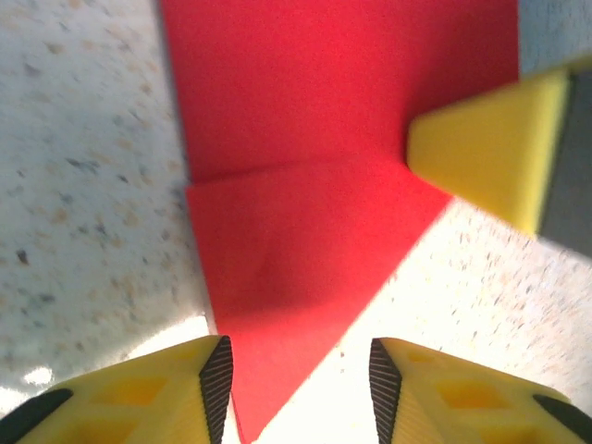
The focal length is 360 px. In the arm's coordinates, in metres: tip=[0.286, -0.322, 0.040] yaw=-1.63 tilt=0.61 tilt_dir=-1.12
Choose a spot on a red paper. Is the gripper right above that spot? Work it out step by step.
Red paper: pixel (301, 92)
Spot straight below the gripper: (258, 315)
Offset right in the image: about 0.013 m
Offset up in the image: about 0.068 m
Image right, in the arm's axes = (cos(yaw), sin(yaw)) = (cos(-1.63), sin(-1.63)) = (-0.059, -0.998)
Image up, in the arm's axes = (-sin(yaw), cos(yaw)) = (0.998, -0.059)
Move = offset right * image right + offset up * image up = 0.013 * (-0.059, -0.998) + 0.068 * (0.998, -0.059) = (0.067, -0.017) m
Goal = tip + move = (0.286, -0.322) + (0.067, -0.017) = (0.353, -0.339) m
Distance to move = sqrt(0.067^2 + (-0.017)^2) = 0.069 m
Lined up (within 0.02 m)? 0.069 >= 0.02, so no
